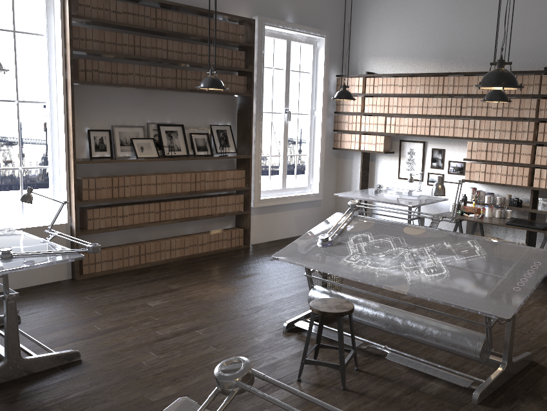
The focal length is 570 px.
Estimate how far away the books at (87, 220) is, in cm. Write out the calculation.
Opposite edges: (85, 208), (85, 230)
True size ≈ 23.8 cm
Size in the image = 230 − 208 = 22 px
Depth = focal length × true size / size in the image = 570 × 23.8 / 22 = 616.6 cm
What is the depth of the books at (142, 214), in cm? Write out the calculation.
Opposite edges: (141, 203), (141, 223)
True size ≈ 22.8 cm
Size in the image = 223 − 203 = 20 px
Depth = focal length × true size / size in the image = 570 × 22.8 / 20 = 649.8 cm
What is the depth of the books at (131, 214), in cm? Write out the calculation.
Opposite edges: (132, 204), (132, 224)
True size ≈ 23.2 cm
Size in the image = 224 − 204 = 20 px
Depth = focal length × true size / size in the image = 570 × 23.2 / 20 = 661.2 cm
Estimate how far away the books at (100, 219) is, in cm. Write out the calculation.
Opposite edges: (99, 207), (99, 228)
True size ≈ 22.5 cm
Size in the image = 228 − 207 = 21 px
Depth = focal length × true size / size in the image = 570 × 22.5 / 21 = 610.7 cm
